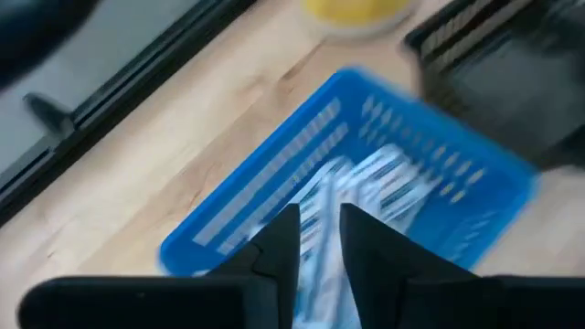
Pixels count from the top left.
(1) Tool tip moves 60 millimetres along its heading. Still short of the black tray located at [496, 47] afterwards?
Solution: Yep.
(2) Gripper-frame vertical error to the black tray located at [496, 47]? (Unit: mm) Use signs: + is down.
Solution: -65
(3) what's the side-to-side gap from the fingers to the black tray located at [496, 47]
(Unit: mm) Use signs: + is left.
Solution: -144
